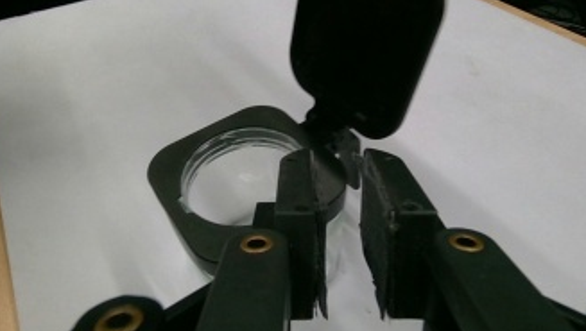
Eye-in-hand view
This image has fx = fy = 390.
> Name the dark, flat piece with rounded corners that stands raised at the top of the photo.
An open hinged flap or lid
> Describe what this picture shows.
A dark two-fingered gripper reaches toward a clear object with a dark, rounded-square rim and a raised flap, on a white surface.
> What is the distance between pixel (454, 108) and the lid at pixel (366, 38), measured point to point? I need it in m. Return JSON.
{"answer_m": 0.189}
> I need to know: is the lid at pixel (366, 38) nearer the camera than pixel (68, 70) is? Return JSON.
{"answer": true}
> is pixel (477, 240) more distant from the lens than pixel (83, 208)
Return JSON.
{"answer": false}
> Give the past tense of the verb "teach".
Taught
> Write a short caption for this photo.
Gripper reaching for an open flip-top container
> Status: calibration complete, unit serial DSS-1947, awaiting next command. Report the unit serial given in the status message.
The unit serial is DSS-1947.
> Can you see whether pixel (454, 108) or pixel (267, 297) is farther from the camera? Return JSON.
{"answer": "pixel (454, 108)"}
